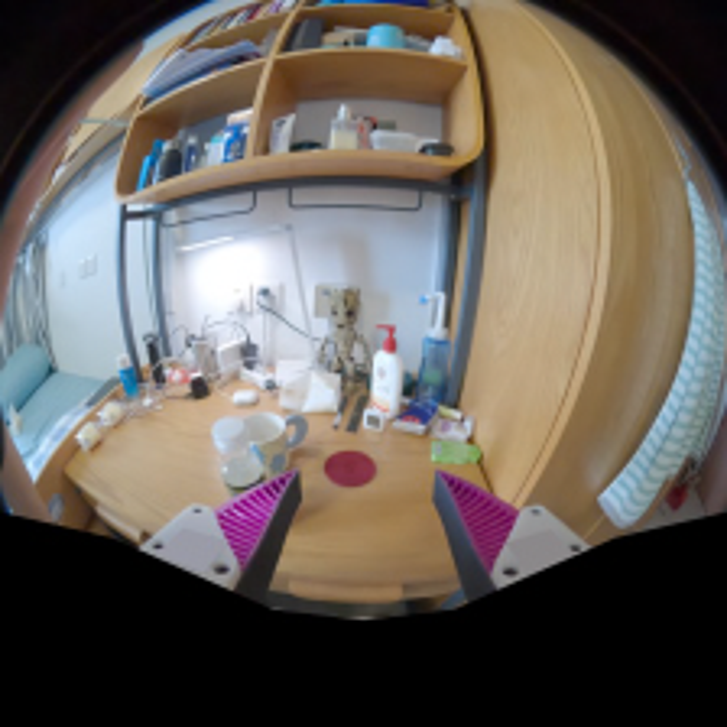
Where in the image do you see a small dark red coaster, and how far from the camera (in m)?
(352, 468), 0.465 m

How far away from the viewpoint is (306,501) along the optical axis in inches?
15.52

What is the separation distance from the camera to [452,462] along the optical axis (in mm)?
483

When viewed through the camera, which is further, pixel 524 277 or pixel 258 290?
pixel 258 290

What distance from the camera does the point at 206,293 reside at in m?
0.75

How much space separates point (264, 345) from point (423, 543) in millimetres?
684

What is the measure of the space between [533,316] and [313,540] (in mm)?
435

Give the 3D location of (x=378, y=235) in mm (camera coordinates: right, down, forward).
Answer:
(33, -332, 693)

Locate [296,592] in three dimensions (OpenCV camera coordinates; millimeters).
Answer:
(-84, 282, 250)

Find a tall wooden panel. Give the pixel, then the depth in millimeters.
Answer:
(569, 261), 250 millimeters

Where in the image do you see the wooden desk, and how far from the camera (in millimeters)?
(326, 537), 337 millimeters

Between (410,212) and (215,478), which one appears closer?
(215,478)

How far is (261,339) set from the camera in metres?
0.80

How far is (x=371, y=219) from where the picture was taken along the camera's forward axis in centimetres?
67.6

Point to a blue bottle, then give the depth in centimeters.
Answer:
[433,358], 62.2 centimeters

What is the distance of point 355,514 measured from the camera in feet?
1.24

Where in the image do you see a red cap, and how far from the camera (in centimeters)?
[387,342], 56.3 centimeters

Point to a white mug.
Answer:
(254, 443)

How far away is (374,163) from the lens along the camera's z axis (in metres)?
0.43

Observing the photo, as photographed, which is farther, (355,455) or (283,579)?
(355,455)

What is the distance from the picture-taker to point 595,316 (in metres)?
0.21

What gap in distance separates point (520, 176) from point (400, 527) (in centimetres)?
56.6

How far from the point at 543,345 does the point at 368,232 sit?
0.54 m
